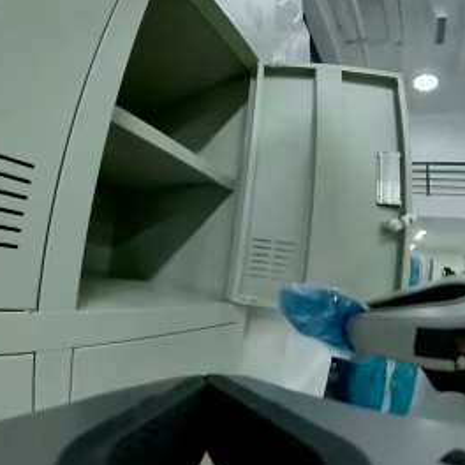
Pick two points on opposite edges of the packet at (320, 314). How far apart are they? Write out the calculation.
Physical span: about 3.9 cm
Edge pixels: (309, 337), (335, 288)
Apparent span = sqrt((335 - 309)^2 + (337 - 288)^2) = 55 px
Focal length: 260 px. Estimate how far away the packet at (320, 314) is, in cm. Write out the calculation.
Distance from the camera = focal length * physical span / apparent span = 260 * 3.9 / 55 = 18.4 cm
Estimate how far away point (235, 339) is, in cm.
40.0
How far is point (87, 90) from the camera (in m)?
0.18
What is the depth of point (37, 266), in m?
0.17
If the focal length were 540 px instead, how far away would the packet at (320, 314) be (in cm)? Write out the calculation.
Distance from the camera = focal length * physical span / apparent span = 540 * 3.9 / 55 = 38.3 cm
